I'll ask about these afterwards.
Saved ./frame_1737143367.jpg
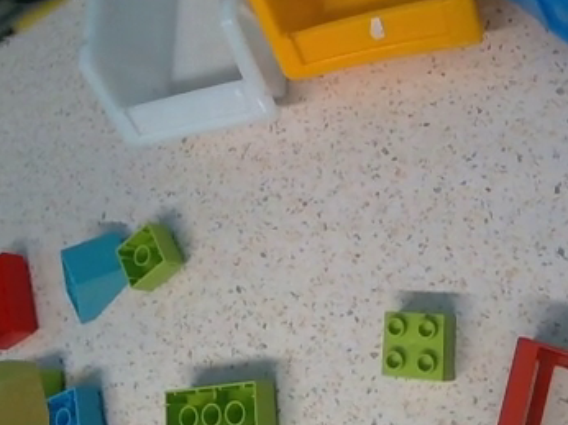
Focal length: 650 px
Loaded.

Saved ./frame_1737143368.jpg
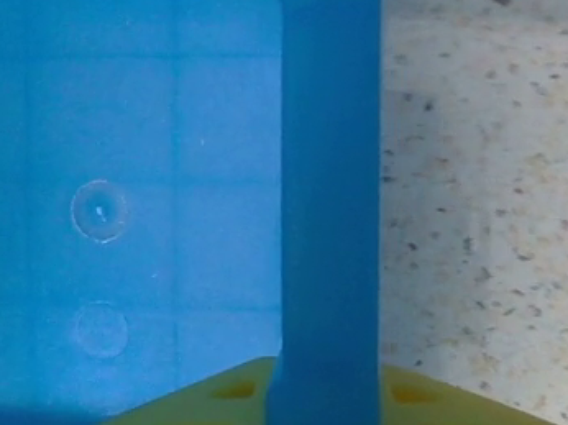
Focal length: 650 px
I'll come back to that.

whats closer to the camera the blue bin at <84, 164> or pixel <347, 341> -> Pixel <347, 341>.
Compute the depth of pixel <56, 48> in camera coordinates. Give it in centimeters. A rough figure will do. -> Around 17 cm.
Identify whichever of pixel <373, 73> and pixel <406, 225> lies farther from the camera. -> Pixel <406, 225>.
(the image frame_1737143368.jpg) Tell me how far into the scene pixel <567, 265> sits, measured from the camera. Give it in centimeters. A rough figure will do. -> Around 16 cm.
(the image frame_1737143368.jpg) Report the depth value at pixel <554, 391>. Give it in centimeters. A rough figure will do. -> Around 17 cm.
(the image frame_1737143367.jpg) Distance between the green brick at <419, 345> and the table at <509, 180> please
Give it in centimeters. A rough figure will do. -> Around 10 cm.
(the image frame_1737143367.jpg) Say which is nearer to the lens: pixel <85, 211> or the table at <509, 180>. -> The table at <509, 180>.
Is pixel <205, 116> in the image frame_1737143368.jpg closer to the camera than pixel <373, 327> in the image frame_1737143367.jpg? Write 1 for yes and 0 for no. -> 1
